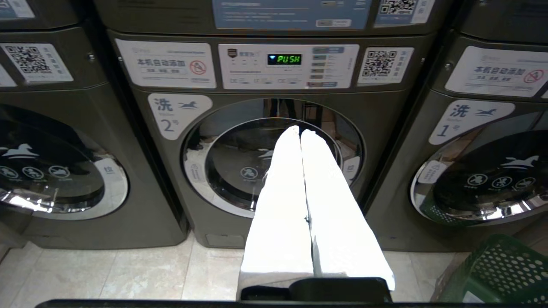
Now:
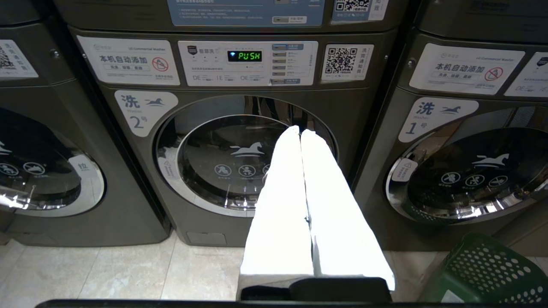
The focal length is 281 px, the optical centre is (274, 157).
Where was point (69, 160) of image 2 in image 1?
[95, 163]
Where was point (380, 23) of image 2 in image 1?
[423, 26]
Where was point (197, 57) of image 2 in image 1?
[236, 60]
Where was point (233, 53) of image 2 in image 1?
[273, 56]
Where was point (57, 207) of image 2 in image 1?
[81, 210]
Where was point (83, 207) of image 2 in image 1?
[104, 210]
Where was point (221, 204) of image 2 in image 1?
[246, 207]
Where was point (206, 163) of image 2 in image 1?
[232, 166]
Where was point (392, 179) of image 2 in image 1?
[418, 181]
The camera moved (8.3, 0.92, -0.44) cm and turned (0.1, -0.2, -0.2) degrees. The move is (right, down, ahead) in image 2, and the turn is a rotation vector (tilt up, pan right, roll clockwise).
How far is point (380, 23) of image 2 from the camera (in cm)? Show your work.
Same point in image 1: (423, 26)
Lens distortion: small
Without the rotation = (423, 26) rotated by (-0.1, 0.2, 0.2) degrees = (425, 27)
Parallax in x = 425 − 380 = 45 px
Pixels from centre = 425 − 274 = 151 px
Depth = (focal length × move right − pixels from centre × move ahead) / parallax = (281 × 8.3 − 151 × (-0.44)) / 45 = (2332.3 − (-66.44)) / 45 = 2398.74 / 45 = 53.3 cm
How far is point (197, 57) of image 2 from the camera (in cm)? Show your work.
Same point in image 1: (236, 60)
Lens distortion: small
Without the rotation = (236, 60) rotated by (-0.1, 0.2, 0.2) degrees = (237, 60)
Parallax in x = 237 − 197 = 40 px
Pixels from centre = 237 − 274 = -37 px
Depth = (focal length × move right − pixels from centre × move ahead) / parallax = (281 × 8.3 − (-37) × (-0.44)) / 40 = (2332.3 − 16.28) / 40 = 2316.02 / 40 = 57.9 cm
